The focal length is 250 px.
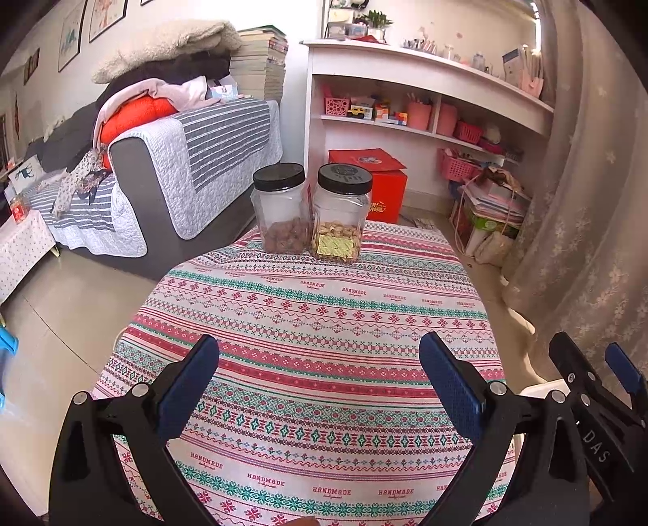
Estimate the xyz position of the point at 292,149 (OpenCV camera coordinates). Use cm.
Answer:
(-13.4, -59.3, 115.0)

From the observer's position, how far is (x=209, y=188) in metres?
0.633

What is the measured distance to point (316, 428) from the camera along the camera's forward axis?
9.74 inches

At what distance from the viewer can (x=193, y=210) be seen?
1.924ft

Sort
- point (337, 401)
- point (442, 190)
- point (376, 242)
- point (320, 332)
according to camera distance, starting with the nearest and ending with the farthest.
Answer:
point (337, 401)
point (320, 332)
point (376, 242)
point (442, 190)

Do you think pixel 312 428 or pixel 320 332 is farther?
pixel 320 332

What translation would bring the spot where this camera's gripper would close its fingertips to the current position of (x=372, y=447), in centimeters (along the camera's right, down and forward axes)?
(6.1, 17.1, 9.7)

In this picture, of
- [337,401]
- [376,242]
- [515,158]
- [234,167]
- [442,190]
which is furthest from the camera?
[442,190]

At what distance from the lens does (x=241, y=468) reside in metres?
0.199

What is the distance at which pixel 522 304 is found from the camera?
2.162 feet

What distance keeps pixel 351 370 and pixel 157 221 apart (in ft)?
1.837

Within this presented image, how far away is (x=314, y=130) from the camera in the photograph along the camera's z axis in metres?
0.838

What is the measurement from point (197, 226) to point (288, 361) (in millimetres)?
481

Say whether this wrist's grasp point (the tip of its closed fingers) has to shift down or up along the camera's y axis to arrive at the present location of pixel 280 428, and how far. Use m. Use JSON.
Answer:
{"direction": "down", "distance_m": 0.152}

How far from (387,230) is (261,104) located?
0.684 metres

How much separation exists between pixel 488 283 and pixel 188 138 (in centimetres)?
112.2

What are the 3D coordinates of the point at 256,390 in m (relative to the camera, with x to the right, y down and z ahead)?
(-0.079, 0.155, 0.280)

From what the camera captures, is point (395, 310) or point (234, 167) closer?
point (395, 310)

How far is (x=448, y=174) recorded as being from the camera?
38.49 inches

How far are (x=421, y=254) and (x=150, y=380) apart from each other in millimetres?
550

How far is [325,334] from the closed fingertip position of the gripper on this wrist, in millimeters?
231

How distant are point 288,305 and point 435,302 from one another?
0.257 metres

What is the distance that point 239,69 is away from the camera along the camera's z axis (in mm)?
725

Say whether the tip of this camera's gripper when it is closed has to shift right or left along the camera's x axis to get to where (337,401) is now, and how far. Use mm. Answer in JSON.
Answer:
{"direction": "right", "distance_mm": 23}

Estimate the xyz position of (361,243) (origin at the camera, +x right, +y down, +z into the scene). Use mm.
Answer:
(90, -51, 521)

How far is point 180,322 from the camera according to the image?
34.5cm

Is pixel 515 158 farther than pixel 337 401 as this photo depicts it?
Yes
